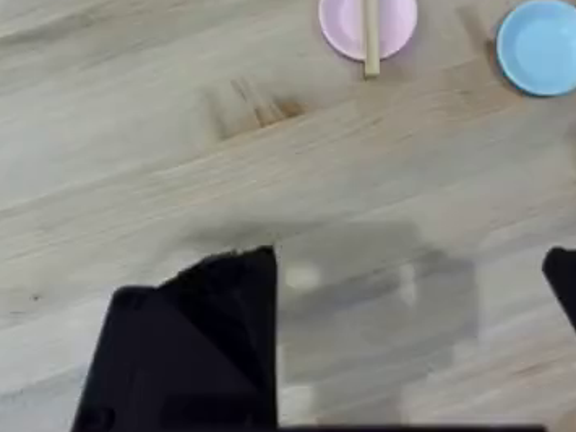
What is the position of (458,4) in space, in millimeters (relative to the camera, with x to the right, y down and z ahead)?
(140, -175, 491)

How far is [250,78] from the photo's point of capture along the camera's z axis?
483mm

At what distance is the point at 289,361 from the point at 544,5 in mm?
351

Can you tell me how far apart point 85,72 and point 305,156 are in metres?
0.193

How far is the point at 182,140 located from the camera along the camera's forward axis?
0.478 m

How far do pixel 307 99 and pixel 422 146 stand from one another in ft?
0.332

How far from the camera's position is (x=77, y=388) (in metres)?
0.461

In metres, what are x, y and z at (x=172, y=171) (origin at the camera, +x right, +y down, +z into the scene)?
(-0.093, -0.036, 0.476)

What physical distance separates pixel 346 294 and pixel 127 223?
7.27 inches

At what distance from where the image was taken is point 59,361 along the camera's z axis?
1.521 feet

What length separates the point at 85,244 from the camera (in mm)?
471

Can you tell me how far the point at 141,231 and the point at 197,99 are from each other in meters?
0.116

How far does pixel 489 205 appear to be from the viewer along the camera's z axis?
0.479 meters

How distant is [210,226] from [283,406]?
15.3 cm

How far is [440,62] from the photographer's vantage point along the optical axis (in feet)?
1.598

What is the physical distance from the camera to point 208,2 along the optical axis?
48.8 centimetres

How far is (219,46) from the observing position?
48.5 centimetres

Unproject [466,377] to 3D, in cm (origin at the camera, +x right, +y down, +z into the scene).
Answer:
(14.1, 12.8, 46.9)
